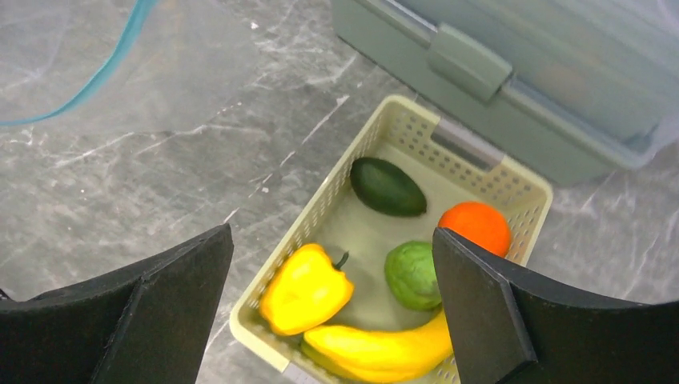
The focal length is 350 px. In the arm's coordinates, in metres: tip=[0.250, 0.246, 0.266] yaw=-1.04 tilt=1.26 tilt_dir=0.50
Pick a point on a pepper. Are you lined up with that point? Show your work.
Pepper: at (310, 290)
Going straight down, the gripper lands at: (321, 285)
Offset right in the image ≈ -0.010 m
Offset up in the image ≈ -0.003 m
Image right, in the arm's axes = (cos(yaw), sin(yaw)) = (cos(-1.04), sin(-1.04)) = (0.506, -0.862)
Image up, in the arm's axes = (-sin(yaw), cos(yaw)) = (0.862, 0.506)
Move = offset right × image right + offset up × image up = -0.010 × (0.506, -0.862) + (-0.003) × (0.862, 0.506) = (-0.008, 0.007) m
New position = tip + move = (0.250, 0.246) + (-0.008, 0.007) = (0.242, 0.253) m
Length of the move = √((-0.008)² + 0.007²) = 0.011 m
Lined up (within 0.02 m)? 0.011 < 0.02, so yes
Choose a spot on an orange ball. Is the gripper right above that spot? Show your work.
Orange ball: at (472, 218)
Going straight down, the gripper lands at: (321, 285)
Offset right in the image ≈ 0.158 m
Offset up in the image ≈ 0.072 m
Image right, in the arm's axes = (cos(yaw), sin(yaw)) = (cos(-1.04), sin(-1.04)) = (0.506, -0.862)
Image up, in the arm's axes = (-sin(yaw), cos(yaw)) = (0.862, 0.506)
Move = offset right × image right + offset up × image up = 0.158 × (0.506, -0.862) + 0.072 × (0.862, 0.506) = (0.142, -0.100) m
New position = tip + move = (0.250, 0.246) + (0.142, -0.100) = (0.392, 0.146) m
Length of the move = √(0.142² + (-0.100)²) = 0.174 m
Lined up (within 0.02 m)? 0.174 ≥ 0.02, so no
